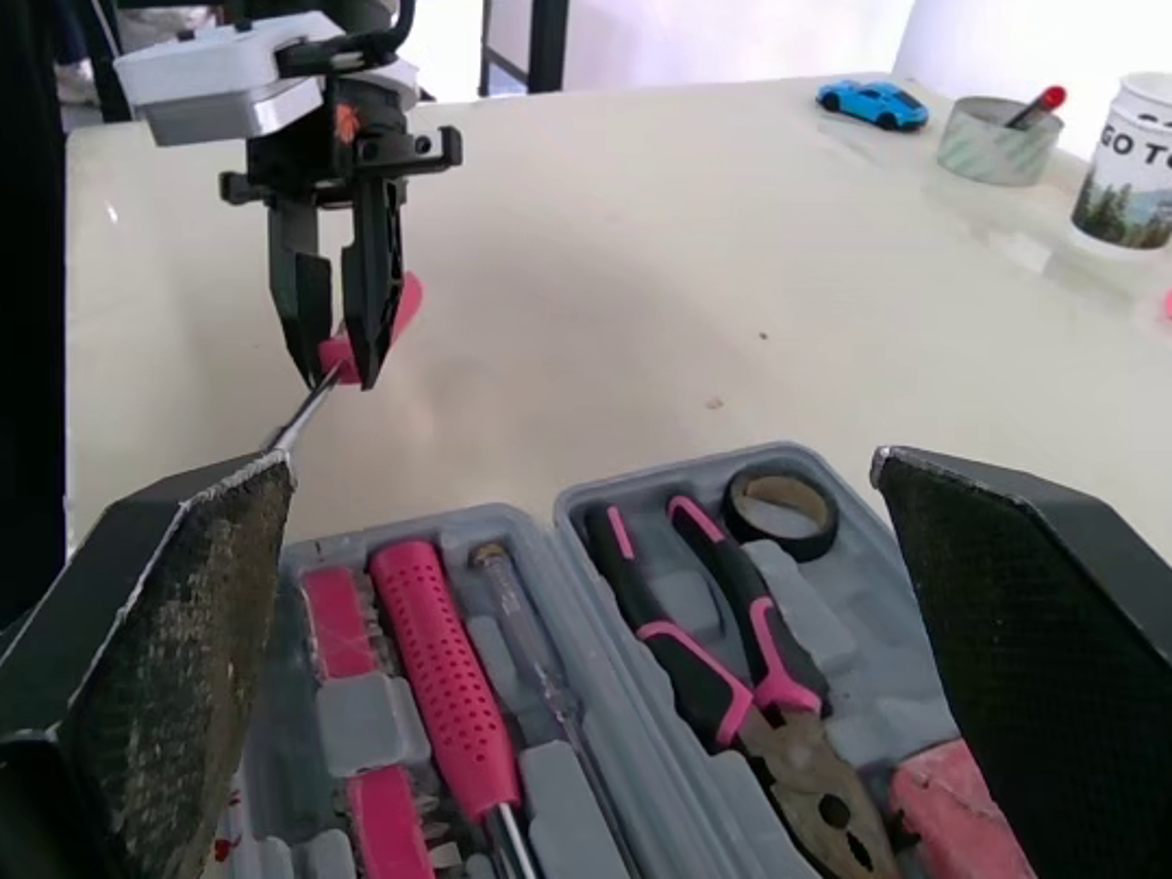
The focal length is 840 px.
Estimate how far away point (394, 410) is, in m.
0.389
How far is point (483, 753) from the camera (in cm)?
24.1
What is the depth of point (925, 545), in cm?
9.1
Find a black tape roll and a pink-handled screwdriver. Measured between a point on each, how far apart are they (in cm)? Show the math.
Black tape roll: at (775, 481), depth: about 33.9 cm
Pink-handled screwdriver: at (446, 677), depth: about 26.0 cm
Offset in the image plane: about 13.9 cm
Depth offset = 33.9 - 26.0 = 7.9 cm
Total distance = sqrt(offset in the image plane^2 + depth offset^2) = sqrt(13.9^2 + 7.9^2) = 16.0 cm
